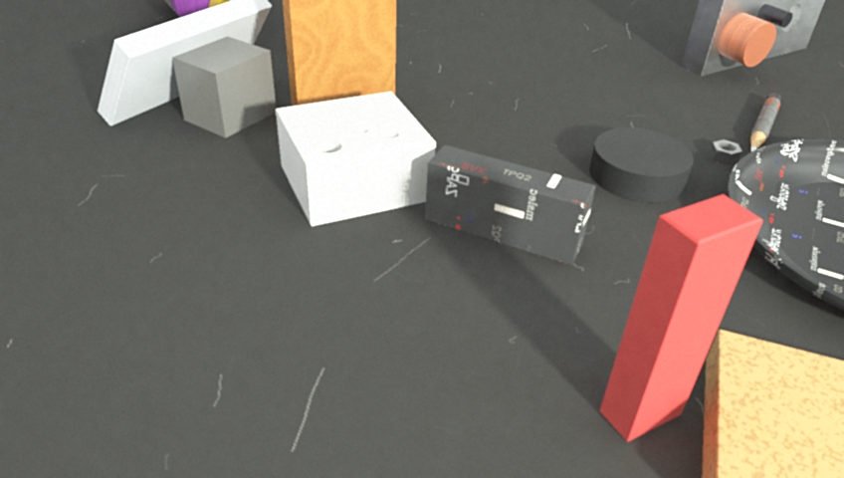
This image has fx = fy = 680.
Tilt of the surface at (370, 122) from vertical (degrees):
90
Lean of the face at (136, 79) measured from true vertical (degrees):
34
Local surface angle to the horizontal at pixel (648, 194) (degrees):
90
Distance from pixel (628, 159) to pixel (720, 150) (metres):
0.08
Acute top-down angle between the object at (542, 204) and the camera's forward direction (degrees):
66
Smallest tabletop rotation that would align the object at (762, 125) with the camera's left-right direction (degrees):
59
